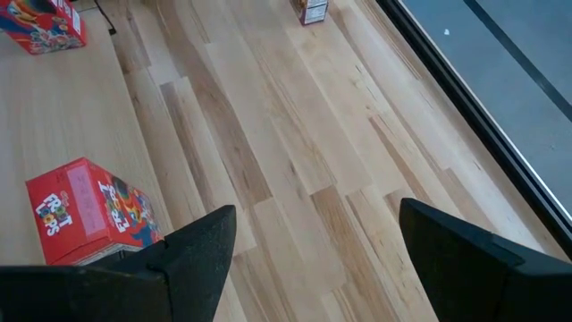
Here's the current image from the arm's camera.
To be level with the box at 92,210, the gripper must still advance 9 centimeters.
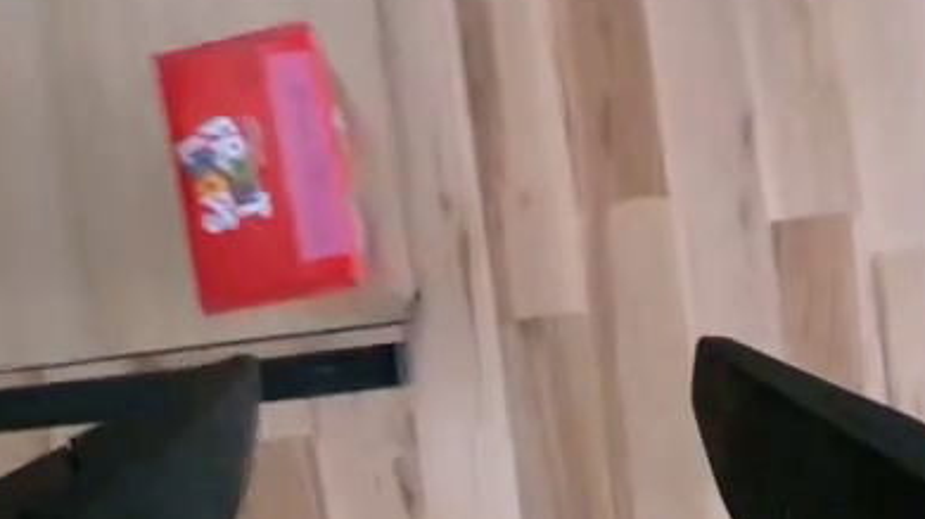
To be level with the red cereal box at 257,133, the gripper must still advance 10 centimeters.
